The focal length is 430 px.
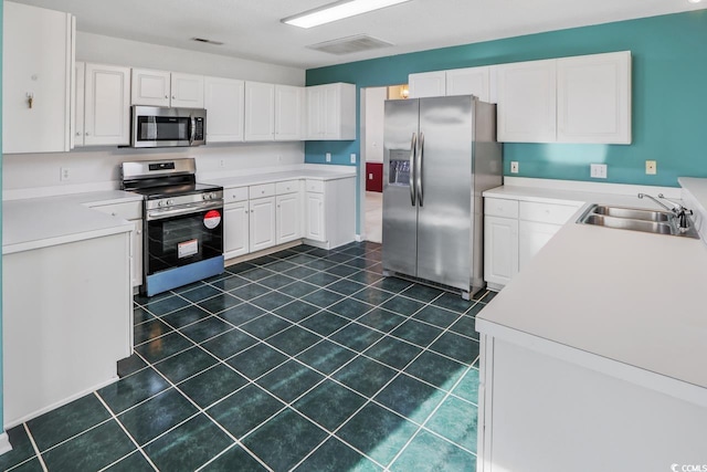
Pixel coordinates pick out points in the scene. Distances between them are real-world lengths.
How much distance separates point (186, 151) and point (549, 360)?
4.51 meters

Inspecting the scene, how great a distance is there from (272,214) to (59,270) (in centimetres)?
296

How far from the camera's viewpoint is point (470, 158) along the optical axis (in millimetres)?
3686

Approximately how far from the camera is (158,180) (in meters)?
4.34

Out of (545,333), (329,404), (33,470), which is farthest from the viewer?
(329,404)

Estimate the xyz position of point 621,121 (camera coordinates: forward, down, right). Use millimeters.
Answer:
(3383, -908, 2117)

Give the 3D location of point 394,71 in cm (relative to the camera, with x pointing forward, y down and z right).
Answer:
(514, -197, 50)

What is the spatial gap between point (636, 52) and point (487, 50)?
131 centimetres

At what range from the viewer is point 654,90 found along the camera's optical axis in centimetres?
344

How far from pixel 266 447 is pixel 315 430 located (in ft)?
0.81

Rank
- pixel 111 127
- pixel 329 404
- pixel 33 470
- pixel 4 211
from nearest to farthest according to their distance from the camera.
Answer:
pixel 33 470 < pixel 329 404 < pixel 4 211 < pixel 111 127

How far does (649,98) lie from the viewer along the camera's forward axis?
346cm

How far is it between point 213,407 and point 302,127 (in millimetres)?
4192

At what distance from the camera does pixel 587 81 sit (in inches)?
136

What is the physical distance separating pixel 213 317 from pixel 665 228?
3246mm

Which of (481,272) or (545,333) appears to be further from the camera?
(481,272)

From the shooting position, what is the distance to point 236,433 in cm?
208

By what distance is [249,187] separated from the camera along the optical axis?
477 cm

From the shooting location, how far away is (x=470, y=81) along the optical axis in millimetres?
4133

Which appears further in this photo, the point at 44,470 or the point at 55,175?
the point at 55,175

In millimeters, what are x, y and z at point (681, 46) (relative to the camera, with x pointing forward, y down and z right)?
(3320, -1465, 2540)

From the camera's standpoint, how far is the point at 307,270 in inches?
185

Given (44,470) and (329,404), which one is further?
(329,404)
